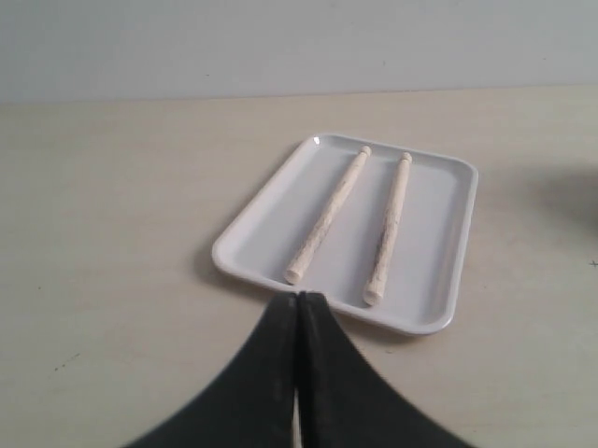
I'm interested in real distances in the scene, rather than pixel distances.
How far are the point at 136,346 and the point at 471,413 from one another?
22.1 cm

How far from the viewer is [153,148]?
0.55 m

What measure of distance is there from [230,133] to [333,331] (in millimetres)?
508

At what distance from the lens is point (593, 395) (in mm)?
291

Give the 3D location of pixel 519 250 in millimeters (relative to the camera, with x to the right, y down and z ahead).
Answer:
(193, 41, 402)

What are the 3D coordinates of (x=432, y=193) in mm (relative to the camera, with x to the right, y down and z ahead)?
(138, -10, 472)

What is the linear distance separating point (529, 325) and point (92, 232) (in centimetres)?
36.8

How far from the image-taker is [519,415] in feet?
0.92

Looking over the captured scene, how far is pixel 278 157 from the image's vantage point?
532 millimetres

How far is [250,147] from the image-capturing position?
0.55 metres

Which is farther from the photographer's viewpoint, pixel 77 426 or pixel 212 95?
pixel 212 95

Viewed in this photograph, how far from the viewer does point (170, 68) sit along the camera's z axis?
631 mm

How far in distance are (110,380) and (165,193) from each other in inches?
8.38

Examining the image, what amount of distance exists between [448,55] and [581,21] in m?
0.19

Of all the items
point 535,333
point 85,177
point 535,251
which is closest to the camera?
point 535,333

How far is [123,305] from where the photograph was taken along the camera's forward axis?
350 millimetres

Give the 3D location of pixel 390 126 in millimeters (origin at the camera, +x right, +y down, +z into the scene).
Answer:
(120, -100, 597)

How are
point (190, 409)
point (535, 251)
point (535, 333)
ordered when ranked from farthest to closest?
1. point (535, 251)
2. point (535, 333)
3. point (190, 409)

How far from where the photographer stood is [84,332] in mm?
328

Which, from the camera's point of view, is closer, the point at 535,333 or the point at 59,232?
the point at 535,333

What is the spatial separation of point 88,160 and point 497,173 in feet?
1.49

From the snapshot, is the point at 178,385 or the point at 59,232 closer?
the point at 178,385

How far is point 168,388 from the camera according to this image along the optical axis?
29.3cm
